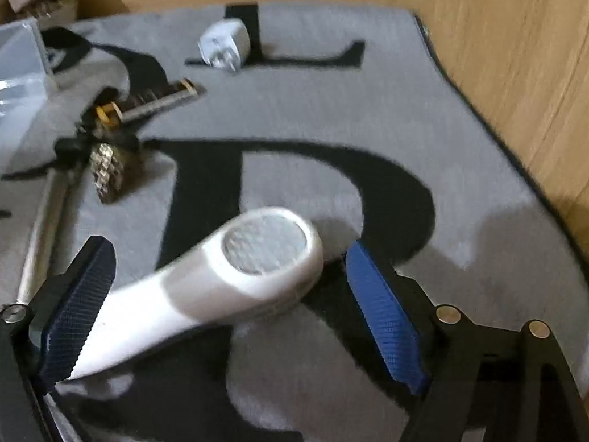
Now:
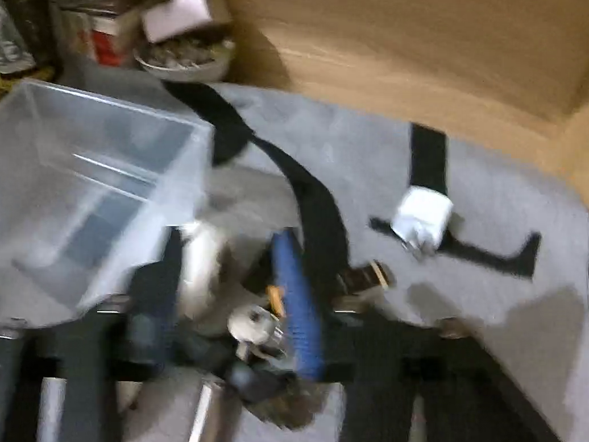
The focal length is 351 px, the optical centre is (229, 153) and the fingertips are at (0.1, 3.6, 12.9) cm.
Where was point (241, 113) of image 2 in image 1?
[86, 37]
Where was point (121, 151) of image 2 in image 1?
out of view
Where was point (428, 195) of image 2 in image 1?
[221, 25]
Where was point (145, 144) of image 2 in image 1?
[3, 58]
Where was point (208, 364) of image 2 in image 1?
[53, 163]
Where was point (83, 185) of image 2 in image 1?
out of view
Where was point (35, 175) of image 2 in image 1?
out of view
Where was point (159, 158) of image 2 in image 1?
[18, 66]
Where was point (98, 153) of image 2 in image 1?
out of view
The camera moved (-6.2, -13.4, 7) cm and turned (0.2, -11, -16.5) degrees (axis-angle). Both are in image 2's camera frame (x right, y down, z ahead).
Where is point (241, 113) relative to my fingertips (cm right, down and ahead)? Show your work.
In image 1: (86, 37)
Lens distortion: too large to triangulate
Depth by eye ~ 34.0 cm
Right of the camera = (x - centre x) * depth / focal length = (241 - 229) * 34.0 / 351 = 1.2 cm
Down from the camera = (y - centre y) * depth / focal length = (113 - 153) * 34.0 / 351 = -3.9 cm
From the fingertips = (right, down, depth) - fingertips = (1.2, -3.9, 34.0) - (0.1, 3.6, 12.9) = (1.1, -7.5, 21.1) cm
Between the fingers? no
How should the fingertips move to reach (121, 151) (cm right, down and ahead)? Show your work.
In image 1: out of view, so can't triangulate
Depth by eye ~ 26.4 cm
Right of the camera ~ -8.4 cm
Down from the camera ~ -0.2 cm
From the fingertips = (right, down, depth) - fingertips = (-8.4, -0.2, 26.4) - (0.1, 3.6, 12.9) = (-8.5, -3.8, 13.5) cm
Between the fingers? no
